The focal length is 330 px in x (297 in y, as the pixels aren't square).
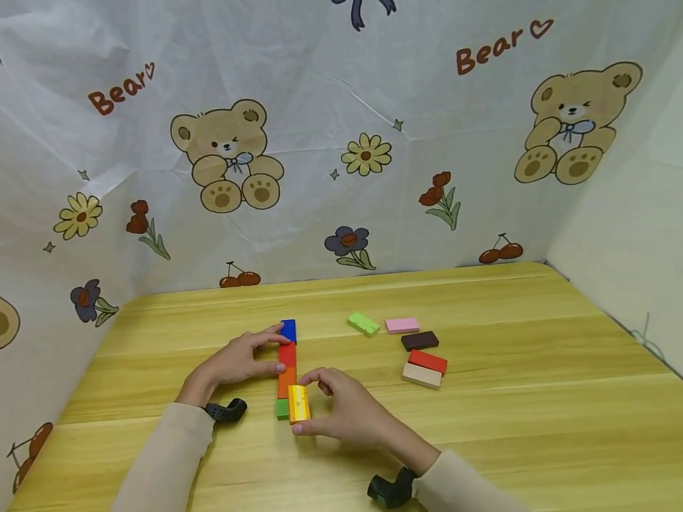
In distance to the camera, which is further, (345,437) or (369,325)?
(369,325)

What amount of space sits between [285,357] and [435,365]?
25.8 cm

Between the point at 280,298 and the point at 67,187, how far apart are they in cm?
44.0

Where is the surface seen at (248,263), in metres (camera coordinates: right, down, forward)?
(-0.211, 0.020, 0.743)

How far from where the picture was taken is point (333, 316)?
0.680 m

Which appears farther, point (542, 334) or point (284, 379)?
point (542, 334)

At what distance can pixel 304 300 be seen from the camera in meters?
0.716

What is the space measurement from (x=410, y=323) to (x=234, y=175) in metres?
0.462

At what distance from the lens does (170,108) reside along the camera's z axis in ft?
1.699

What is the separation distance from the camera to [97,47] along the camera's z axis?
0.460 meters

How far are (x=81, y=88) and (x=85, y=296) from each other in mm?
399

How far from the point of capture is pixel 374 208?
69.5 centimetres

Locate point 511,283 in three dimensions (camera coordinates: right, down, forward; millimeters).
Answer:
(373, 68, 782)

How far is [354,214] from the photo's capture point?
69.4 cm

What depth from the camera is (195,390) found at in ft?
1.561

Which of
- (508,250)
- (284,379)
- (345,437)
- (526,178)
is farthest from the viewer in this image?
(508,250)

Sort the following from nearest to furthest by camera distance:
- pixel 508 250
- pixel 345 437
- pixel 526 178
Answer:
pixel 345 437 < pixel 526 178 < pixel 508 250

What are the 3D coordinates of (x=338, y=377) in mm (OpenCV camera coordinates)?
(-4, 191, 475)

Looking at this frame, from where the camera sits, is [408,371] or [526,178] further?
[526,178]

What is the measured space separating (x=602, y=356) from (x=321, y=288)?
1.707 feet

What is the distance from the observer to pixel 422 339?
24.97 inches

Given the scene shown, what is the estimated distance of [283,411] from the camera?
51.0 centimetres

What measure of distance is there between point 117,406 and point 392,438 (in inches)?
17.85
